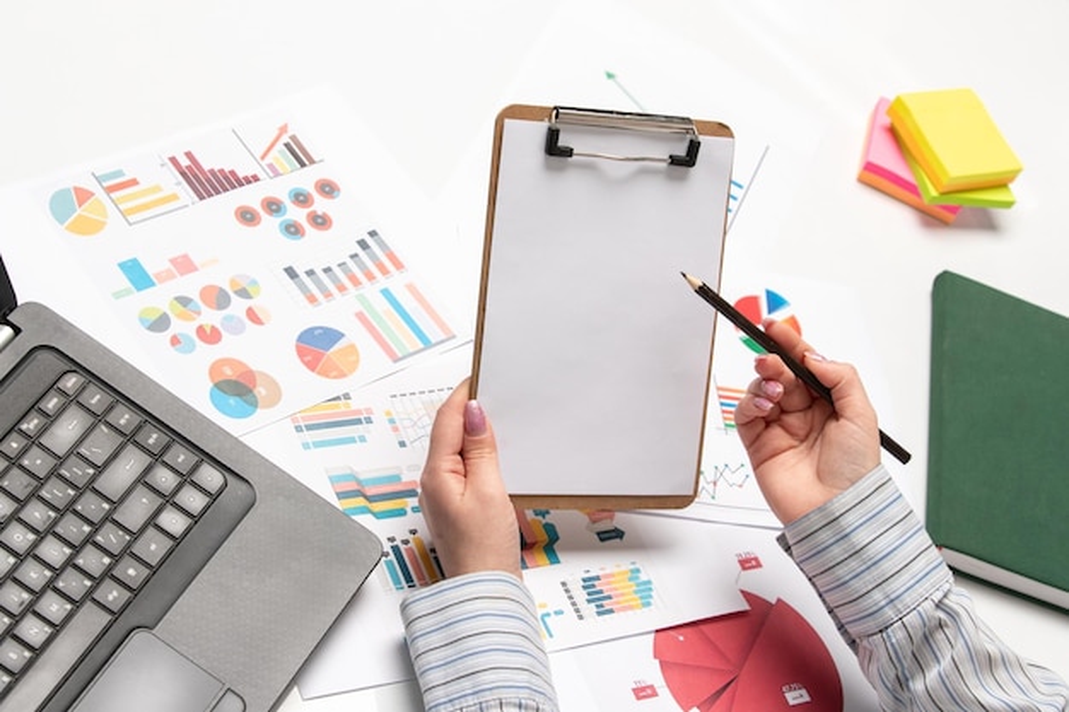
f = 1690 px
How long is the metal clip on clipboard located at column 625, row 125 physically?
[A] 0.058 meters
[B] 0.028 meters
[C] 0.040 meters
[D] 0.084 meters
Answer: D
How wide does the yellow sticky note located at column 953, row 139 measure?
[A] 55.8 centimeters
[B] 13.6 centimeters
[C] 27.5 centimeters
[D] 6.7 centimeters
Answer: D
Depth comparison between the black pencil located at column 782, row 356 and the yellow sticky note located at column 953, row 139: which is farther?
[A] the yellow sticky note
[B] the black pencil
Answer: A
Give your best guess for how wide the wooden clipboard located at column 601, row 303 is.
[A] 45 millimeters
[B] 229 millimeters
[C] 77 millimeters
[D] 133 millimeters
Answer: D
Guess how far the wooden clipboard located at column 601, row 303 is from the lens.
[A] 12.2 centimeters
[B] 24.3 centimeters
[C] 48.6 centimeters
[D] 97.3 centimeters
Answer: D
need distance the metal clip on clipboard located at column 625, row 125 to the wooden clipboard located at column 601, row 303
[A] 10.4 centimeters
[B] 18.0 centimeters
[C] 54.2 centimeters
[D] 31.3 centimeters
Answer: A
